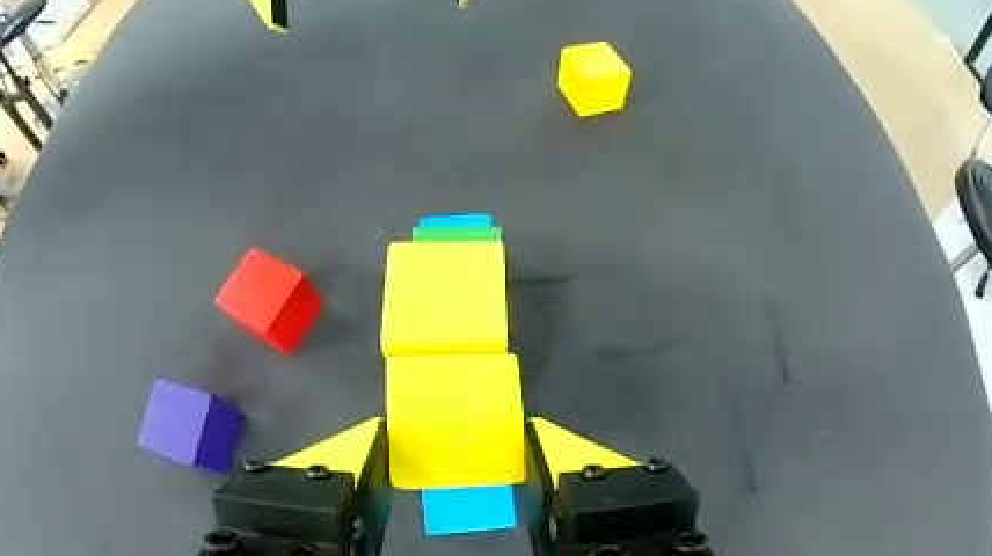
In this image, is the yellow cube seen at 457,415 narrower than 5 centimeters? Yes or no?

yes

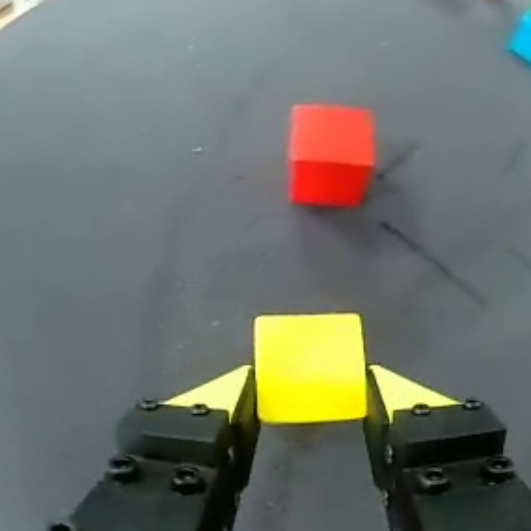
In this image, is the held yellow cube seen at 310,367 narrower than 6 centimeters? Yes or no?

yes

